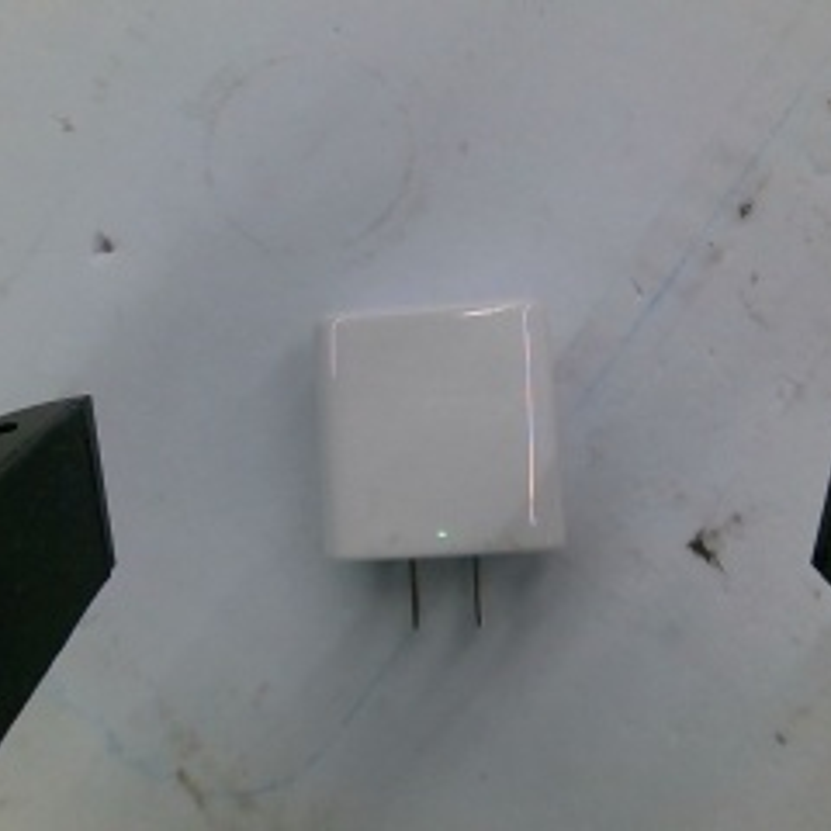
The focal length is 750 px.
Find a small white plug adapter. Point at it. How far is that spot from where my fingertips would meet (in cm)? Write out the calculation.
Where the fingertips would meet: at (459, 465), depth ≈ 11.4 cm
Small white plug adapter: at (441, 424), depth ≈ 14.4 cm
Ahead = object depth − fingertip depth = 14.4 − 11.4 = 3.0 cm
Right of the fingertips ≈ -0.1 cm
Down from the fingertips ≈ -0.6 cm
Straight-line distance = √(ahead² + right² + down²) = √(3.0² + (-0.1)² + (-0.6)²) = 3.1 cm
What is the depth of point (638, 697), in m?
0.162
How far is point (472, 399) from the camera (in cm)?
14.4
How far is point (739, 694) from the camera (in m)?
0.161
